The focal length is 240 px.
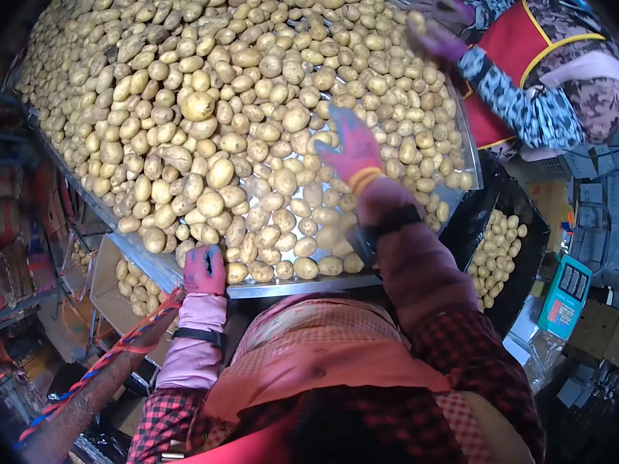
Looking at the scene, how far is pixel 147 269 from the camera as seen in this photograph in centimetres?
45.9

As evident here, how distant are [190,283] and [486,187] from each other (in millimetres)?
745

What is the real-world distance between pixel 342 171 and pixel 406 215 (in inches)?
5.12

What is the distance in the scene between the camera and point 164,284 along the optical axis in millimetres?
465

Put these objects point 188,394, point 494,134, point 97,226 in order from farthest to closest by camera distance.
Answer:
point 97,226 > point 494,134 > point 188,394

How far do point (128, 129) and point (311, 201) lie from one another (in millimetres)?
407

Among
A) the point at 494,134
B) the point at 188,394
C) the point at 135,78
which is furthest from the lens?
the point at 494,134

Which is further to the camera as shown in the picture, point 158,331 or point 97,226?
point 97,226

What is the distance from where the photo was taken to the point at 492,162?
19.56 inches

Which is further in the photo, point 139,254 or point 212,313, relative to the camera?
point 139,254

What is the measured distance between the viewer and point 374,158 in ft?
1.272

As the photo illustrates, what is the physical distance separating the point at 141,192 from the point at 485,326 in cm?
59.5

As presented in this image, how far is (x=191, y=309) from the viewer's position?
378 millimetres

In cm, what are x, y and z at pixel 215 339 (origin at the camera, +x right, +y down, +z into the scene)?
(-17.4, 19.8, 38.6)

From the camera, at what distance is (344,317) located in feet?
1.286

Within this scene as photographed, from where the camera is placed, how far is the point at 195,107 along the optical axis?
13.74 inches

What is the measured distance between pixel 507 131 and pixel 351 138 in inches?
17.08

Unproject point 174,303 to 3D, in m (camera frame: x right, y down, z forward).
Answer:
(-0.257, 0.135, 0.386)

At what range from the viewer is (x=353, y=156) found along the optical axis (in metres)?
0.378

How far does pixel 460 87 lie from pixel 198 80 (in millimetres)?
624

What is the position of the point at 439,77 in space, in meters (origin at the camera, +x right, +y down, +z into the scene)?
(0.322, -0.391, 0.439)

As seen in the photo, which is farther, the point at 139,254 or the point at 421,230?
the point at 139,254

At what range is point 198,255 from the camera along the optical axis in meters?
0.417
